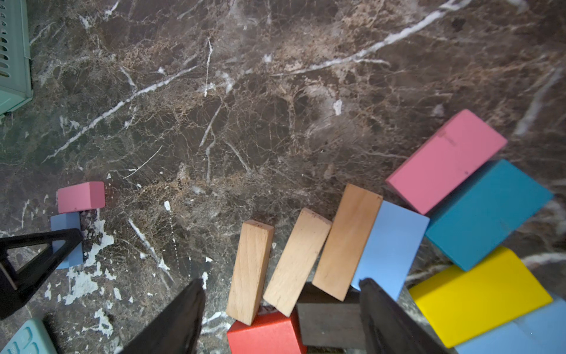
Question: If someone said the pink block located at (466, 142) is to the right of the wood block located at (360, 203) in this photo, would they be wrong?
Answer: no

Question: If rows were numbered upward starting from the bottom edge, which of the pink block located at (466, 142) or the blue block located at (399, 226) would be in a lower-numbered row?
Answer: the blue block

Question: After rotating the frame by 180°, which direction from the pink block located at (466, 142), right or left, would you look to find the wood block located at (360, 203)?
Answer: right

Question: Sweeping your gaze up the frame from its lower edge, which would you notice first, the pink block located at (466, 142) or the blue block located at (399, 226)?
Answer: the blue block

